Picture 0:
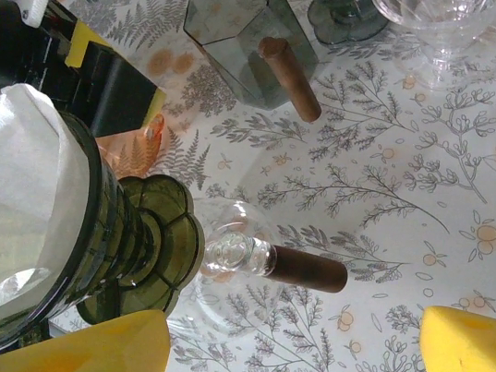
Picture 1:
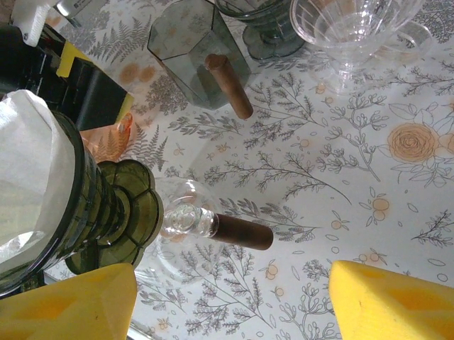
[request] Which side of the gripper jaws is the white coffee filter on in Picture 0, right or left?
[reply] Left.
